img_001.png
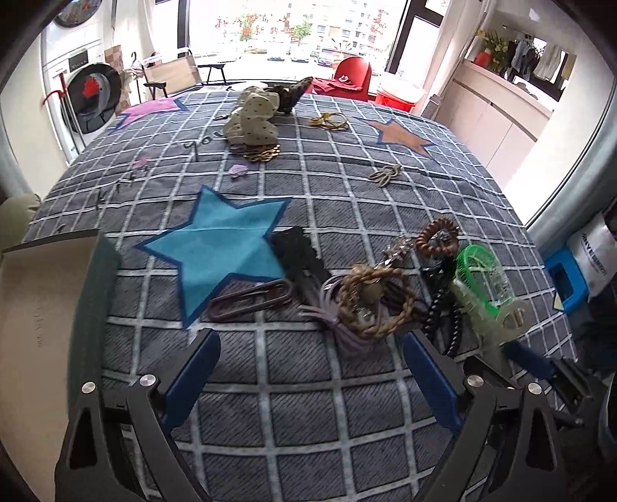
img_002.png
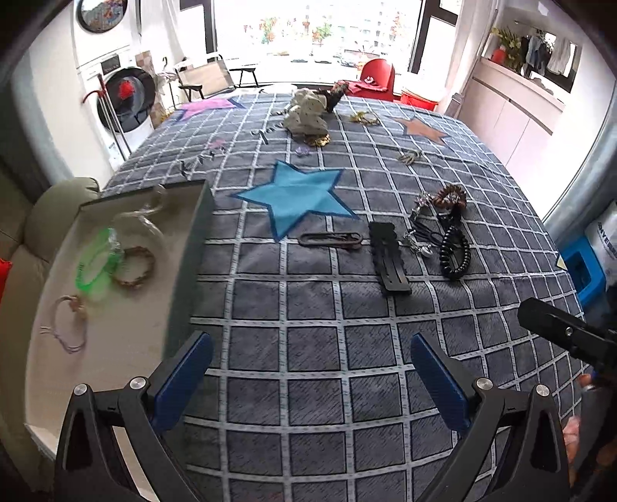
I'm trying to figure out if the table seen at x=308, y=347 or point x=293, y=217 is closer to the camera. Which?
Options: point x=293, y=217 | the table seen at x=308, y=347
the table seen at x=308, y=347
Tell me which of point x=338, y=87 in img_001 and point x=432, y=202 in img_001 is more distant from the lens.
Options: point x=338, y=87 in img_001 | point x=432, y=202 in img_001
point x=338, y=87 in img_001
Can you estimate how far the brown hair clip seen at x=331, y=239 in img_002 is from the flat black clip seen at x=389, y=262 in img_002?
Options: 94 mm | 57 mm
57 mm
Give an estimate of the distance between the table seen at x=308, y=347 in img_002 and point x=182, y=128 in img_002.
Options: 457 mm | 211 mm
457 mm
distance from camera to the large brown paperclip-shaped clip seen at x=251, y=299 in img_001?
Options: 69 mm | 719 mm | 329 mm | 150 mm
150 mm
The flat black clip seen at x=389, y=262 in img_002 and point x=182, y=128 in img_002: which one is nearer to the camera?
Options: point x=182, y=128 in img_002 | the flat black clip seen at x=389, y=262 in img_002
the flat black clip seen at x=389, y=262 in img_002
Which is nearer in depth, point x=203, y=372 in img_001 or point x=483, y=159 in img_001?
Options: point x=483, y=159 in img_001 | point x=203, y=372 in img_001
point x=203, y=372 in img_001
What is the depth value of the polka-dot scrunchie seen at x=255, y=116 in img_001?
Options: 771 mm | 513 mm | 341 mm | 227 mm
227 mm
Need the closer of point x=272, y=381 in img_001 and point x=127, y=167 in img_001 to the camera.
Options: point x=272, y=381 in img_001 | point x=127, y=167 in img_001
point x=272, y=381 in img_001
